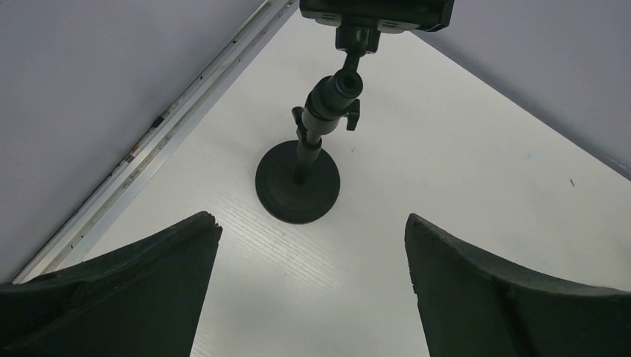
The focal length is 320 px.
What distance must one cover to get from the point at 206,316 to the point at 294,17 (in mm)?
443

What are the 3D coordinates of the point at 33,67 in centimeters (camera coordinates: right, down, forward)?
(-22.6, -9.1, 25.2)

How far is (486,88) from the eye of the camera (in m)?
0.539

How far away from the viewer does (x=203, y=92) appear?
458 millimetres

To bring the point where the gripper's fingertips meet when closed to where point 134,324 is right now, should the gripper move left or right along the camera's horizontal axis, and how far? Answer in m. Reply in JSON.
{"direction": "left", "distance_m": 0.044}

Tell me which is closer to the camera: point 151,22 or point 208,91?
point 151,22

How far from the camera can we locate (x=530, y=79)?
20.09 inches

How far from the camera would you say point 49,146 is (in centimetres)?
31.2

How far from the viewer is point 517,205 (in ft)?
1.613

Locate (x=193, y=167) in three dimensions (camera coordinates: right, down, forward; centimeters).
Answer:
(-16.3, -1.9, 41.4)

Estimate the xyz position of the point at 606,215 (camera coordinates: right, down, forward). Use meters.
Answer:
(0.467, 0.054, 0.519)

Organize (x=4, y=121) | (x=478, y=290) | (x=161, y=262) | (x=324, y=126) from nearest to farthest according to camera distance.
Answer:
(x=478, y=290), (x=161, y=262), (x=324, y=126), (x=4, y=121)

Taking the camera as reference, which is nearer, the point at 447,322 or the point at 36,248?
the point at 447,322

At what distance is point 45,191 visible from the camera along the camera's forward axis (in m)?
0.344

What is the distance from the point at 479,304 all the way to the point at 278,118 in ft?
1.334

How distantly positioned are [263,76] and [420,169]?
0.874ft

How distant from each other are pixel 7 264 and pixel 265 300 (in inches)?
11.35

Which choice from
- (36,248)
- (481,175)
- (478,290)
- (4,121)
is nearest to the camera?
(478,290)

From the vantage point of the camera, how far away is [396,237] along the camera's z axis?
44.1 centimetres

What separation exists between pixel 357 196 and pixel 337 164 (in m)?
0.053

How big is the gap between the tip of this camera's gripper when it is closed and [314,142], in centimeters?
13.9

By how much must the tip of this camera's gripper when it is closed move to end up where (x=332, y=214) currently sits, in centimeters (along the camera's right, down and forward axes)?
(2.2, 2.7, 28.3)

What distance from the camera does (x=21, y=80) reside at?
0.250m

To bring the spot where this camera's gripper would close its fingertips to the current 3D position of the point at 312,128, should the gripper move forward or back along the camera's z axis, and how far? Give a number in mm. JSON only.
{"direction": "forward", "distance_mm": 85}

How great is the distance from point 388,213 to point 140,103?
0.351 metres

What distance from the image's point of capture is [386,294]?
419 mm

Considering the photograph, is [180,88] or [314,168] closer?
[314,168]
